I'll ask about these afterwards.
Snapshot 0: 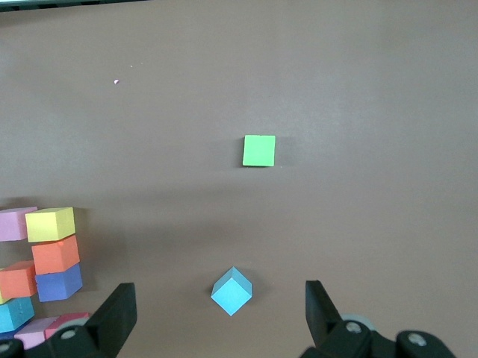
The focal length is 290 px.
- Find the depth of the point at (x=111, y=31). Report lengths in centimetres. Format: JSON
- {"result_cm": 59.9}
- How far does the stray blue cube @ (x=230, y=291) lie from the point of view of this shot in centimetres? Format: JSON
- {"result_cm": 58.5}
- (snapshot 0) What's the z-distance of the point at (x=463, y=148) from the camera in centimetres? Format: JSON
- {"result_cm": 59.8}
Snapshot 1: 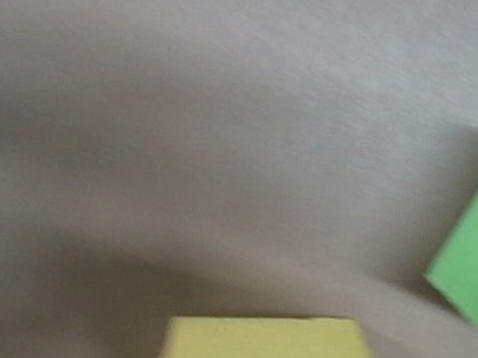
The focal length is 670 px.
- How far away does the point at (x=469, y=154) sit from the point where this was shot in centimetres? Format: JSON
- {"result_cm": 22.7}
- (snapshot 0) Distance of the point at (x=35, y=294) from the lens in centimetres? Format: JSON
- {"result_cm": 65.9}
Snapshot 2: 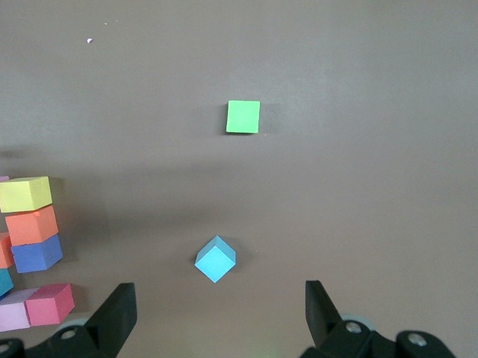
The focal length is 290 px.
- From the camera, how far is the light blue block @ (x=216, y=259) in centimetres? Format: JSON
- {"result_cm": 58.9}
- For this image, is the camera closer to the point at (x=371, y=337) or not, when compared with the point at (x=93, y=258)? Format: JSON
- {"result": true}
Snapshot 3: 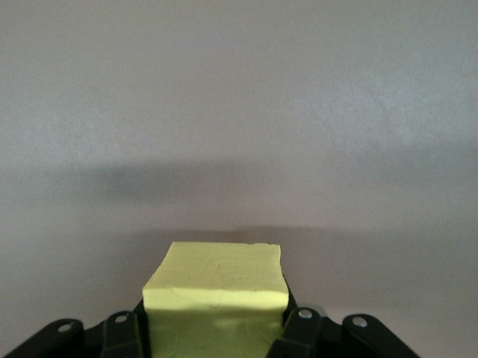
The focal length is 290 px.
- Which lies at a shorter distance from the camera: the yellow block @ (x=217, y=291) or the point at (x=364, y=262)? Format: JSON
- {"result": "yellow block @ (x=217, y=291)"}
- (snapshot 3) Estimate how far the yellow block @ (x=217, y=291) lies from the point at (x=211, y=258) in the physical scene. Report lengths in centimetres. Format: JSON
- {"result_cm": 3.1}
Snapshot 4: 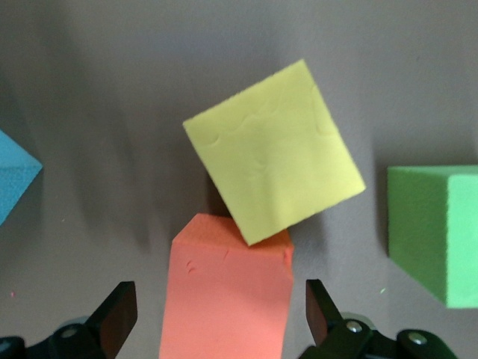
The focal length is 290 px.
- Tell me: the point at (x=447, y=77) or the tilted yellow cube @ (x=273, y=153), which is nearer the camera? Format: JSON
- {"result": "tilted yellow cube @ (x=273, y=153)"}
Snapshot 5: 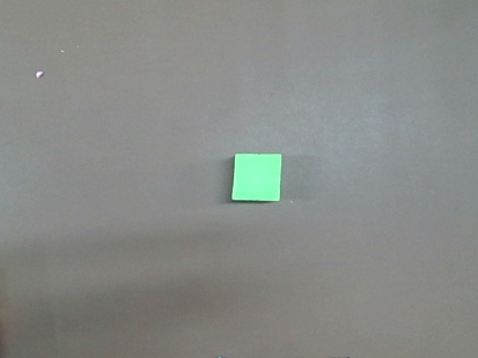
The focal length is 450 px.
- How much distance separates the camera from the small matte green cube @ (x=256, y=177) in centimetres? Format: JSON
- {"result_cm": 56.2}
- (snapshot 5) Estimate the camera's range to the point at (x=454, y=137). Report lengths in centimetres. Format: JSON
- {"result_cm": 61.5}
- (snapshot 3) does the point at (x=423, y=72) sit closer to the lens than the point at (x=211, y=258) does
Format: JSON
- {"result": false}
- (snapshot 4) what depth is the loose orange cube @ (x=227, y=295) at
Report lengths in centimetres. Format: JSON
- {"result_cm": 13.0}
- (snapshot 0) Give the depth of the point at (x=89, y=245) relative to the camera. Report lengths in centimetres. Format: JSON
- {"result_cm": 64.5}
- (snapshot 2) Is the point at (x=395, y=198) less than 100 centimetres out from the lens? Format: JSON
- {"result": true}
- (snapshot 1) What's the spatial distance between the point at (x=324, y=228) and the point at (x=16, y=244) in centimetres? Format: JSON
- {"result_cm": 10.7}
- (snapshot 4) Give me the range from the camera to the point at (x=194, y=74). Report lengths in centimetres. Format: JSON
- {"result_cm": 18.0}
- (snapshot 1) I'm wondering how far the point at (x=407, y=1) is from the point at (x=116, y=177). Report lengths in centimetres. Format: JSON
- {"result_cm": 11.3}
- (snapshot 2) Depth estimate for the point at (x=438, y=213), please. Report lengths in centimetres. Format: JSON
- {"result_cm": 64.2}
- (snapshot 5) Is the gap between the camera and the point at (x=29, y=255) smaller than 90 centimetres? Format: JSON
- {"result": true}
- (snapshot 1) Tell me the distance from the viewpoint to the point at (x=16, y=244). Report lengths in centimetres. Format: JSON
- {"result_cm": 23.1}
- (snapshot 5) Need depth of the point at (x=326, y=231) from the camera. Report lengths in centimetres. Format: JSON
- {"result_cm": 61.9}
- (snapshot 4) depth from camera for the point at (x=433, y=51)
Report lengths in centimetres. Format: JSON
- {"result_cm": 17.0}
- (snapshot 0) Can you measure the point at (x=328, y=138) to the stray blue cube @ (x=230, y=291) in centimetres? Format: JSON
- {"result_cm": 37.4}
